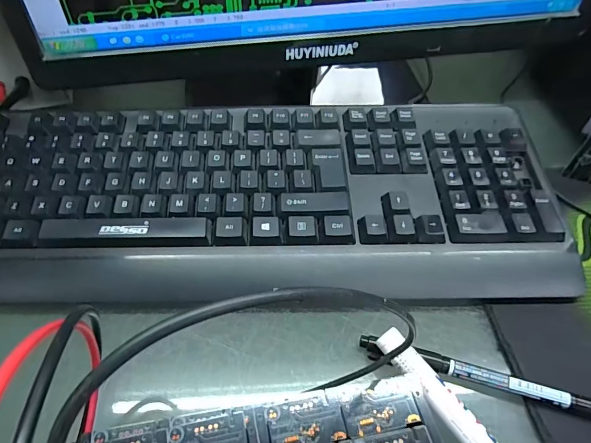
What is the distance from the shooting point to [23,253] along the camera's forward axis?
250 millimetres

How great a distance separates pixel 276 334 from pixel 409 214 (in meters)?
0.121

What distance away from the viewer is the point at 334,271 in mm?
268

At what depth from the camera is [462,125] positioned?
0.324m

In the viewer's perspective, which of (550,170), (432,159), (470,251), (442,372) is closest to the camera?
(442,372)

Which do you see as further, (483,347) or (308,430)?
(483,347)

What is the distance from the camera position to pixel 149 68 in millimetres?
338

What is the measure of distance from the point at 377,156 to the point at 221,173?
0.116 meters

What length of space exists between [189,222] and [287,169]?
0.263 feet

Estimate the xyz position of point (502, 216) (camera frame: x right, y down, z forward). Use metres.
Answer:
(0.138, -0.003, 0.281)

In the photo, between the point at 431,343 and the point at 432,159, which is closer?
the point at 431,343

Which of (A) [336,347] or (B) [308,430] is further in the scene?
(A) [336,347]

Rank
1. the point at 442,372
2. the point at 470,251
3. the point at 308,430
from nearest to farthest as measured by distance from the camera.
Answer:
the point at 308,430 → the point at 442,372 → the point at 470,251

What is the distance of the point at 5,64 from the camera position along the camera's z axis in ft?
1.043

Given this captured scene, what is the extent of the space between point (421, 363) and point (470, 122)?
0.199m

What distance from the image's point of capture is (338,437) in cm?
19.1

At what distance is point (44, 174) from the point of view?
0.277 metres

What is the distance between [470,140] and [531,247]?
3.53 inches

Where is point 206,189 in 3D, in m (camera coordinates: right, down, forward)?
(-0.064, -0.022, 0.278)

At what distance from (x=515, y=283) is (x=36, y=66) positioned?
0.377 meters

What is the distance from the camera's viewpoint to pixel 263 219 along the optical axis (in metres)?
0.269

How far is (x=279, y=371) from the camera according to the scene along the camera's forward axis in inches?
9.50

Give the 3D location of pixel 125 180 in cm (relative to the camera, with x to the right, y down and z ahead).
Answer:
(-12.4, -3.0, 27.9)
